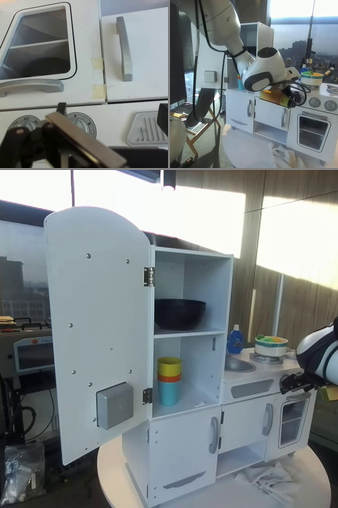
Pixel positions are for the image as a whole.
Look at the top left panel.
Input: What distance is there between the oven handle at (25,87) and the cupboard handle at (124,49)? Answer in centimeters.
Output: The distance is about 15.5 centimeters.
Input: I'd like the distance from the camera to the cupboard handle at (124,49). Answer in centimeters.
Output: The cupboard handle at (124,49) sits about 24.7 centimeters away.
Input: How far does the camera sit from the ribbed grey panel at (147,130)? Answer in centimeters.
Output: 21.0 centimeters.
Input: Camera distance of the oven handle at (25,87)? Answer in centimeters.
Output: Around 24.9 centimeters.
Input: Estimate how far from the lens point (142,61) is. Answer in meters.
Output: 0.258 meters or so.
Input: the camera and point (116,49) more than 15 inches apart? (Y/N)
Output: N
